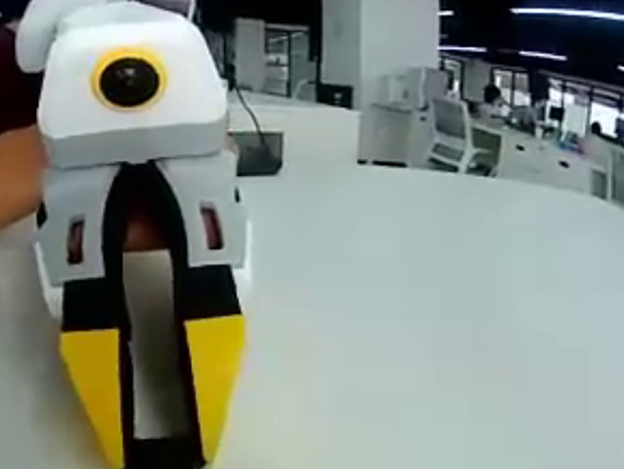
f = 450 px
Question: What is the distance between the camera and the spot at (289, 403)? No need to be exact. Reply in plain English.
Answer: Measured from the camera, the spot at (289, 403) is 18 centimeters away.

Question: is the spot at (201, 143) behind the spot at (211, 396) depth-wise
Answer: yes

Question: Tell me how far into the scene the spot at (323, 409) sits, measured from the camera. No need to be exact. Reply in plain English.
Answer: The spot at (323, 409) has a depth from the camera of 18 centimeters.

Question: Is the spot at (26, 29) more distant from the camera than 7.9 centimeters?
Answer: yes

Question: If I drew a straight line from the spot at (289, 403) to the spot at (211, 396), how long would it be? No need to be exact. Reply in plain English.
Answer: The vector from the spot at (289, 403) to the spot at (211, 396) has a length of 5 centimeters.

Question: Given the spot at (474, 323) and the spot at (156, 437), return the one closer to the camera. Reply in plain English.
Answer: From the camera's viewpoint, the closer of the spot at (474, 323) and the spot at (156, 437) is the spot at (156, 437).

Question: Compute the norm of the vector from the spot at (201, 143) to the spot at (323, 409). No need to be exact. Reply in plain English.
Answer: The distance of the spot at (201, 143) from the spot at (323, 409) is about 12 centimeters.

